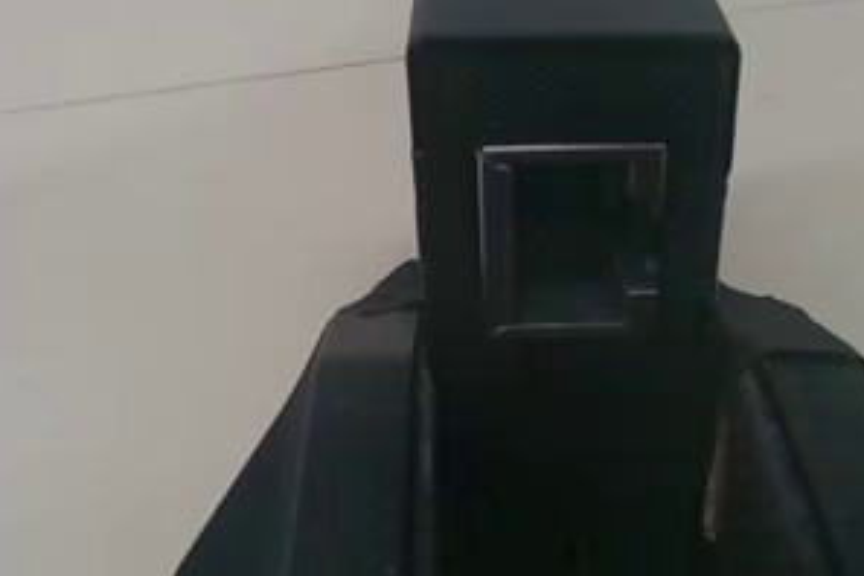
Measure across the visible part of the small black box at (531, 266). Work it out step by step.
Physical size ≈ 2.0 cm
Edges: (423, 266), (717, 266)
Size in the image = 717 − 423 = 294 px
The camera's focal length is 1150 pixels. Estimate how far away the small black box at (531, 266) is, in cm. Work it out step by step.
Depth = focal length × physical size ÷ size in the image = 1150 × 2.0 ÷ 294 = 7.8 cm
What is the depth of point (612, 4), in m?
0.07
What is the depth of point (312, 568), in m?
0.06
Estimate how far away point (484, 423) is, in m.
0.08
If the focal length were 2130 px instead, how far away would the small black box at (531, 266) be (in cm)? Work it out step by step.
Depth = focal length × physical size ÷ size in the image = 2130 × 2.0 ÷ 294 = 14.5 cm
